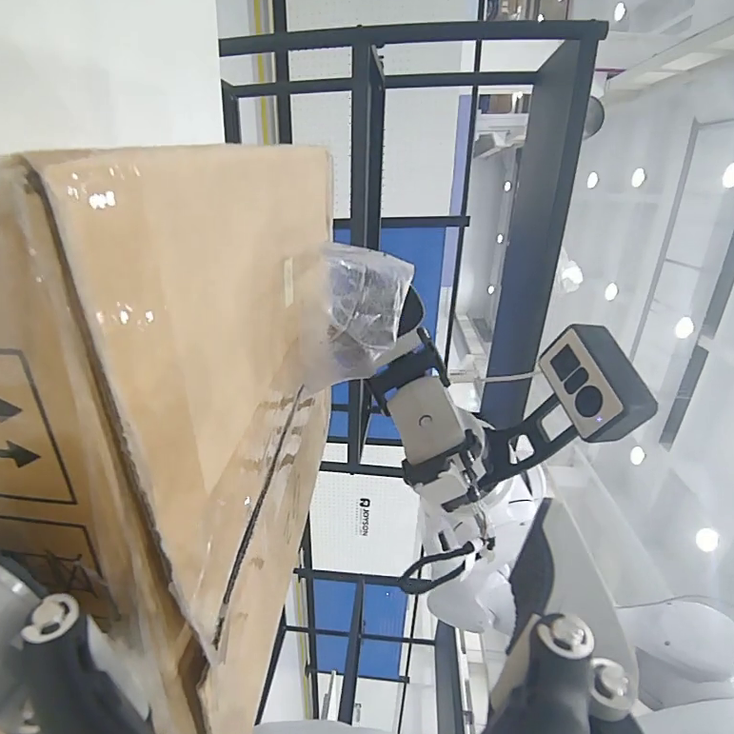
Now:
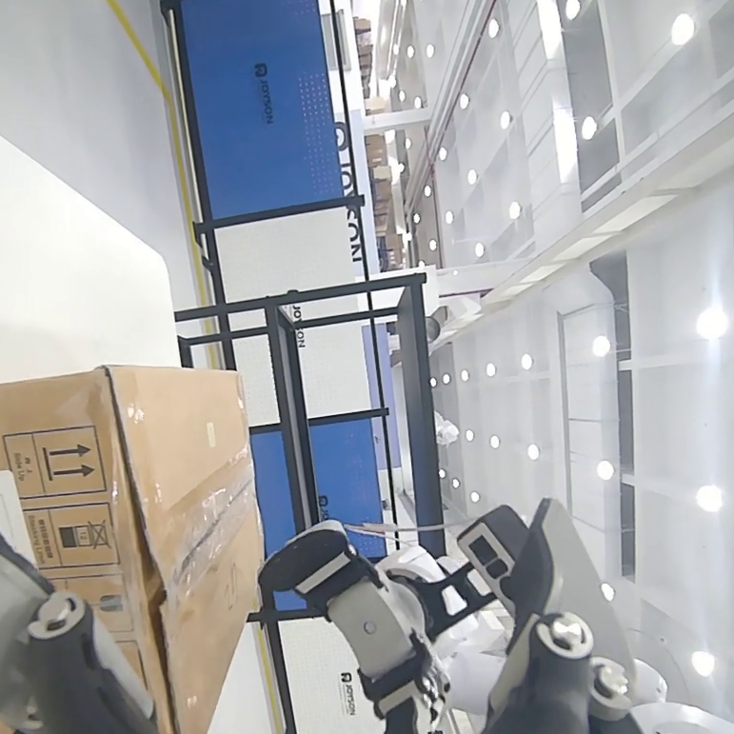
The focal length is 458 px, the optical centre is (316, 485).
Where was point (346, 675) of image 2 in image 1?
[364, 500]
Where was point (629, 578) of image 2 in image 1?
[665, 446]
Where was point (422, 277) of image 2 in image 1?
[600, 31]
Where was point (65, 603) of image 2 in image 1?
on the gripper
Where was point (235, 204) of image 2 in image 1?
out of view
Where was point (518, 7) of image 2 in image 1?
out of view
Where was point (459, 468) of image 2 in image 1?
hidden
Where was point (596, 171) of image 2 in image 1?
out of view
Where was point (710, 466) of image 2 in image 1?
out of view
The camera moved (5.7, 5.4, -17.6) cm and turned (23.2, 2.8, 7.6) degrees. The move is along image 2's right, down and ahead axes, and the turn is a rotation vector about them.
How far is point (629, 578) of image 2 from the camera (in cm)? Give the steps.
Same point in image 1: (665, 446)
Lens distortion: too large to triangulate
Depth by eye ≈ 492.2 cm
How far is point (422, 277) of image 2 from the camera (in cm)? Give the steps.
Same point in image 1: (600, 31)
Lens distortion: too large to triangulate
Depth by eye ≈ 100.0 cm
